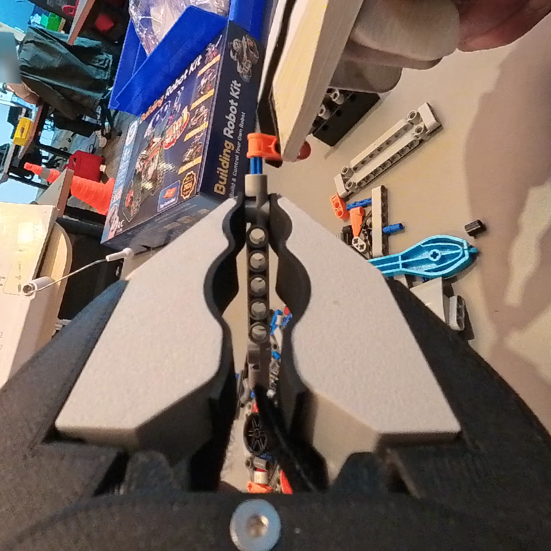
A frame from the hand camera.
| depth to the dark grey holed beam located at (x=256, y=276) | 13.6 centimeters. |
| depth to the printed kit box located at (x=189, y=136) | 45.4 centimeters. |
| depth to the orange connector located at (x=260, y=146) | 14.3 centimeters. |
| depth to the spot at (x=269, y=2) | 50.8 centimeters. |
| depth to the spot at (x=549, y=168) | 21.9 centimeters. |
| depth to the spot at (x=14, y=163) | 413.4 centimeters. |
